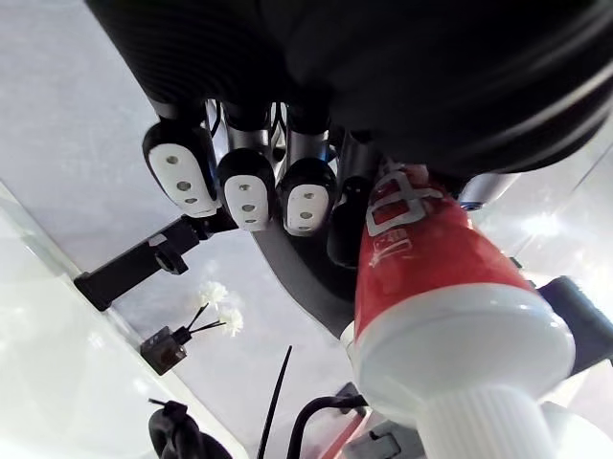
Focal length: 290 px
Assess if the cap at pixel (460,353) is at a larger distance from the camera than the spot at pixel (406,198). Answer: Nope
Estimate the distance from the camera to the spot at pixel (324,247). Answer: 15.9 cm
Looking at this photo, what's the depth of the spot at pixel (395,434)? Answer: 14.9 cm
